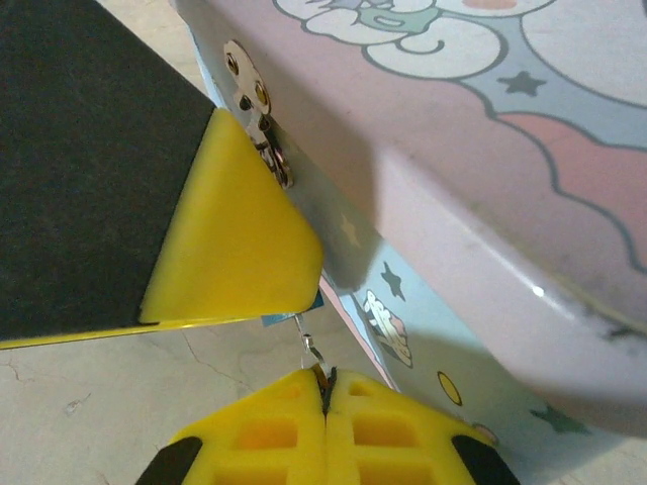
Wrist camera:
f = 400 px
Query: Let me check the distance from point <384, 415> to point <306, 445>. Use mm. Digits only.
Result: 17
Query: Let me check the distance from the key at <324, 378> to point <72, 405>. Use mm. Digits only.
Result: 129
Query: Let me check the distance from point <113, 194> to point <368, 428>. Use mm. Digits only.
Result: 58
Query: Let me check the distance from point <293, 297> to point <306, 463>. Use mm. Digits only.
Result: 30
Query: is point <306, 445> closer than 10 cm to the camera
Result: yes
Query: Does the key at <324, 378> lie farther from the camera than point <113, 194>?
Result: yes
